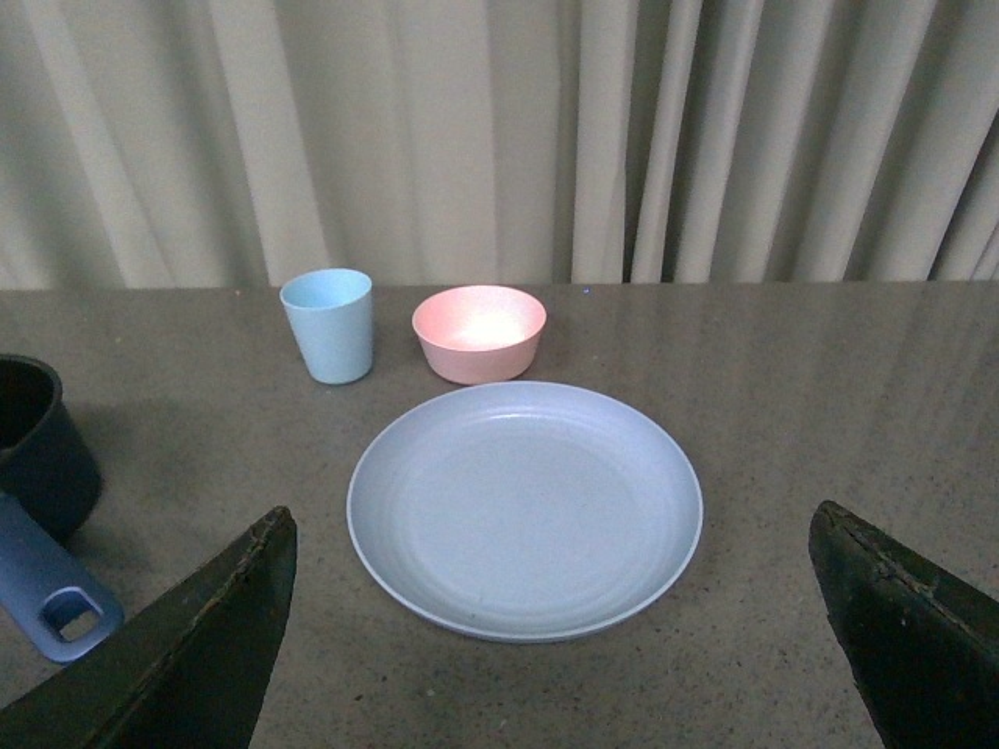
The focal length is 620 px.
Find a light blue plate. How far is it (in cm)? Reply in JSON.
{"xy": [523, 506], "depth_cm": 40.9}
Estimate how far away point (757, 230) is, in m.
0.683
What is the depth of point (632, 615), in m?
0.346
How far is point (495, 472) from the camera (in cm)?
43.6
